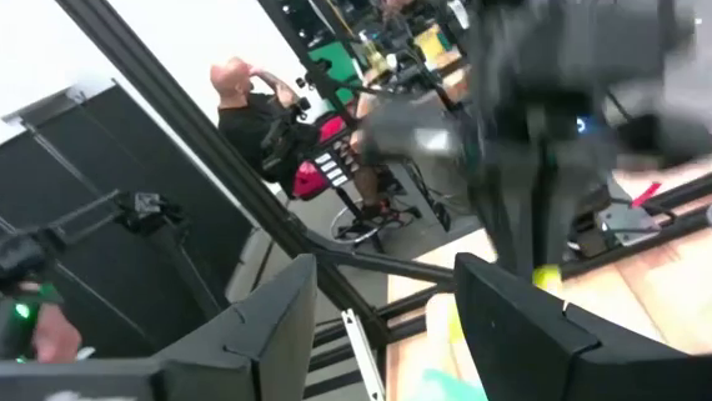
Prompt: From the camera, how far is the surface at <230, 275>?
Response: 134.7 in

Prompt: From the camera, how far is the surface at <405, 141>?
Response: 7.9 in

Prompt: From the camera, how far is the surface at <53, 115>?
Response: 107.1 in

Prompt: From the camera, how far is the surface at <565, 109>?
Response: 8.1 in

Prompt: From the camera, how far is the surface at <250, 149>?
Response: 68.3 in

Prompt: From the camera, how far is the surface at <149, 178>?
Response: 123.6 in

